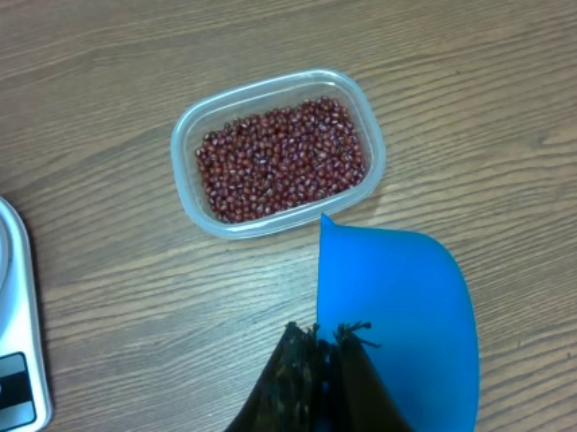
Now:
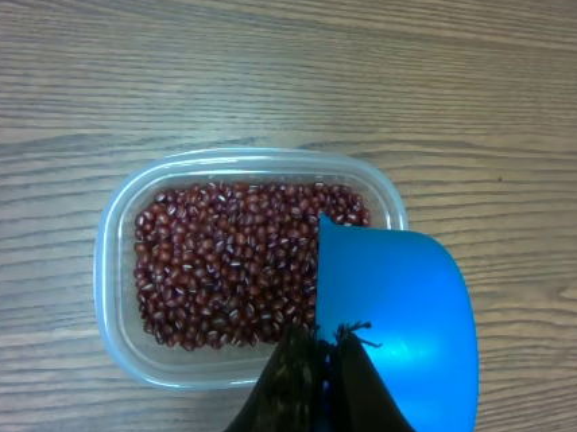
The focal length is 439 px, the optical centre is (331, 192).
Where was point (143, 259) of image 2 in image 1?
[205, 175]
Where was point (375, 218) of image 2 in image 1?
[350, 111]
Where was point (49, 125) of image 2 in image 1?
[135, 128]
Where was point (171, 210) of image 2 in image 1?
[215, 142]
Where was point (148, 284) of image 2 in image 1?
[213, 191]
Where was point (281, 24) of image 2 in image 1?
[262, 23]
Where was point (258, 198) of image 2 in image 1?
[267, 119]
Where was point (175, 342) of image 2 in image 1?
[238, 221]
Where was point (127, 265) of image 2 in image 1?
[196, 181]
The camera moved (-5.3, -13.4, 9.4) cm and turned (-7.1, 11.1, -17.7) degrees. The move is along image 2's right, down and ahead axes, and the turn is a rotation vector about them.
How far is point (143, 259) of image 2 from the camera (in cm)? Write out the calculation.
Same point in image 1: (205, 175)
Lens distortion: small
Without the rotation = (205, 175) rotated by (7.1, -11.1, 17.7) degrees = (126, 62)
Shift in y = 62 − 259 = -197 px
Pixels from centre = 62 − 192 = -130 px
Depth = (focal length × move down − pixels from centre × move ahead) / shift = (439 × (-13.4) − (-130) × 9.4) / (-197) = (-5882.6 − (-1222)) / (-197) = -4660.6 / (-197) = 23.7 cm
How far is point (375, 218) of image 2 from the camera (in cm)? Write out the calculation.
Same point in image 1: (350, 111)
Lens distortion: small
Without the rotation = (350, 111) rotated by (7.1, -11.1, 17.7) degrees = (298, 50)
Shift in y = 50 − 218 = -168 px
Pixels from centre = 50 − 192 = -142 px
Depth = (focal length × move down − pixels from centre × move ahead) / shift = (439 × (-13.4) − (-142) × 9.4) / (-168) = (-5882.6 − (-1334.8)) / (-168) = -4547.8 / (-168) = 27.1 cm
